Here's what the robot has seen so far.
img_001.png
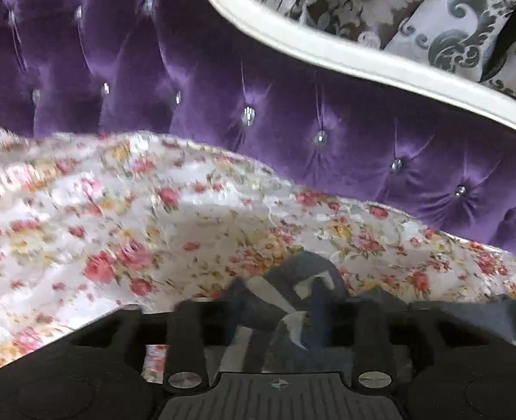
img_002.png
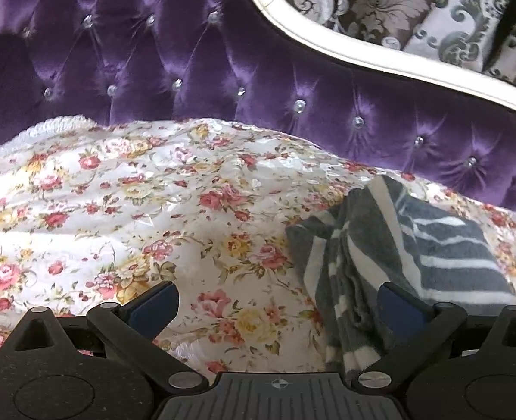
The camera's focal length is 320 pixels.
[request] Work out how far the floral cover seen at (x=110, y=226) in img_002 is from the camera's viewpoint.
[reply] 10.2 in, roughly.
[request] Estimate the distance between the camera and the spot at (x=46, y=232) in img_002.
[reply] It's about 9.5 in away.
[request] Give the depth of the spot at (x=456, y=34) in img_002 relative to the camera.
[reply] The depth is 13.0 in.
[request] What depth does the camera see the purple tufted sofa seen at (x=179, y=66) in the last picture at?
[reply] Its depth is about 17.2 in.
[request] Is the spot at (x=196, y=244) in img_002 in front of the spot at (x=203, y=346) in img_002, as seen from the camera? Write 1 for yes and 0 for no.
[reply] 0
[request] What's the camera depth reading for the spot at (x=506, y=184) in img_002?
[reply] That's 14.9 in.
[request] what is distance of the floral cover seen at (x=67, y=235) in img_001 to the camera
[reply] I'd say 8.3 in.
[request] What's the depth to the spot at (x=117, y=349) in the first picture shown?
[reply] Somewhere near 2.8 in.
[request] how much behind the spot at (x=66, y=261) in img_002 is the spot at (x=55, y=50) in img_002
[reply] 5.7 in more distance.
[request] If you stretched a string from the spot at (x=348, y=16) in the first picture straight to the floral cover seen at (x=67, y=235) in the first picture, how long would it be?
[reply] approx 14.4 in
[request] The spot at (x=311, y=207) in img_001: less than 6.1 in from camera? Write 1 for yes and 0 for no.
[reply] 0
